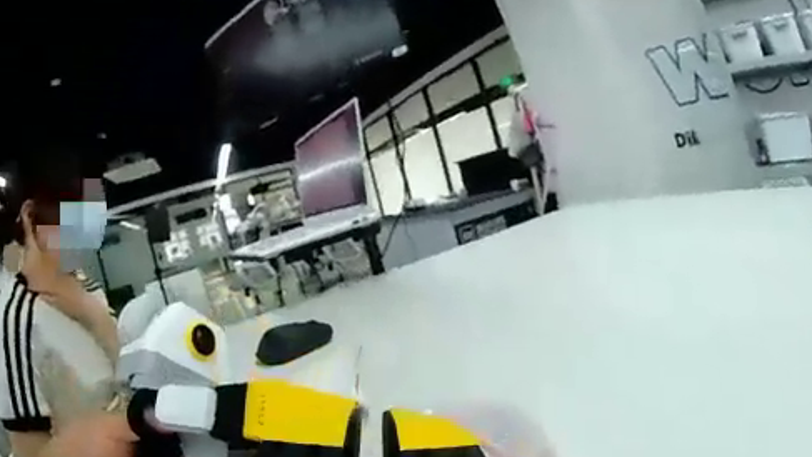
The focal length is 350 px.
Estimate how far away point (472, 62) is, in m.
3.748
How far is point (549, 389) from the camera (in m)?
0.214
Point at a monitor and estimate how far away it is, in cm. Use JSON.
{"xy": [330, 174], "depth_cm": 81.8}
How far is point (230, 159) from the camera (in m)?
5.122
